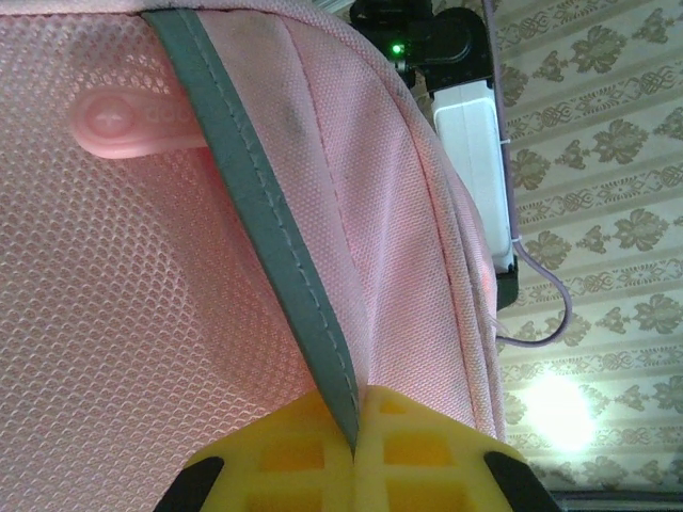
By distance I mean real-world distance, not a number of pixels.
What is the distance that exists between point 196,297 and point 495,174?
34.7 centimetres

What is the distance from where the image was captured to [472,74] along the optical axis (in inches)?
14.38

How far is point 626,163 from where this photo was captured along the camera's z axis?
634mm

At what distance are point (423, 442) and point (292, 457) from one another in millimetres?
22

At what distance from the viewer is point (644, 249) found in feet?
2.133

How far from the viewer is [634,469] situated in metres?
0.730

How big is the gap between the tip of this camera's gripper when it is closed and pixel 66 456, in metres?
0.071

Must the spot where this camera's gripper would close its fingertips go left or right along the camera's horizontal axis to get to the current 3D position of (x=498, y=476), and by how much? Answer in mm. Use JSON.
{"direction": "right", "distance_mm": 20}

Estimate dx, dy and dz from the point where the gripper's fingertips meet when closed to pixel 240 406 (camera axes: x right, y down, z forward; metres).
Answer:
(-0.029, 0.005, 0.015)

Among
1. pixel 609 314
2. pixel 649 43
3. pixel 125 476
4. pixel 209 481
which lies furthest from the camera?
pixel 609 314

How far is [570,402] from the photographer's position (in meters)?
0.743

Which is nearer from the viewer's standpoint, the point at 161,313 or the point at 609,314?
the point at 161,313

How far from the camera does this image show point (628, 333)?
2.247ft

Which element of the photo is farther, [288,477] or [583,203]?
[583,203]

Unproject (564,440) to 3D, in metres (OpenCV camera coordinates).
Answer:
(0.405, 0.340, 0.762)

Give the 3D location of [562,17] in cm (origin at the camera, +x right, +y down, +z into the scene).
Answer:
(32.9, -36.2, 62.1)

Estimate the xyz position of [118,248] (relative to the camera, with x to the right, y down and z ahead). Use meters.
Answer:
(-0.055, -0.002, 0.101)

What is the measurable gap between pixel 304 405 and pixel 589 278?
0.736 meters

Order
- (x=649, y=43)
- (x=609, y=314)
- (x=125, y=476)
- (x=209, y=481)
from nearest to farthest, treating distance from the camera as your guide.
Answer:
(x=209, y=481) < (x=125, y=476) < (x=649, y=43) < (x=609, y=314)

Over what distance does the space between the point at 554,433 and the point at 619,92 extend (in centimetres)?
59.6

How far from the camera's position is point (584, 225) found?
0.673 m

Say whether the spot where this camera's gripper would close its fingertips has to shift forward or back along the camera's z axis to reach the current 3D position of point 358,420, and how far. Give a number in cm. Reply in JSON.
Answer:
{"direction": "back", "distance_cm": 2.1}

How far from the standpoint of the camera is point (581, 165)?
65.6 cm

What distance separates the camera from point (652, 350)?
67.7 centimetres

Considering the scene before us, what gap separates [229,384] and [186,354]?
14mm

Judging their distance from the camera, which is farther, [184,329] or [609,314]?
[609,314]

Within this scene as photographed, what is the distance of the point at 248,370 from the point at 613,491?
0.905 meters
